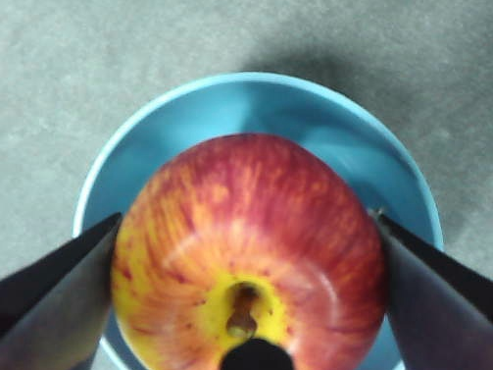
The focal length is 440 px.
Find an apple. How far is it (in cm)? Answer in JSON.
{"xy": [246, 240], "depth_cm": 9.6}
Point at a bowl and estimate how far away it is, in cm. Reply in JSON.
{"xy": [298, 110], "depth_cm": 16.6}
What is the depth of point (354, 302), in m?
0.100
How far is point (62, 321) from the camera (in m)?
0.090
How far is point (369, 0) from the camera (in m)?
0.186
